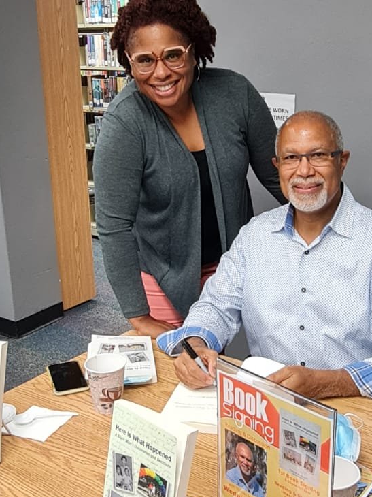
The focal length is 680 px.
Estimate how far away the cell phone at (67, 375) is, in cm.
155.9
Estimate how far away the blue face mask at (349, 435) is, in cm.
122.5
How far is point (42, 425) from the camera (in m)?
1.40
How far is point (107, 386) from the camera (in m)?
1.41
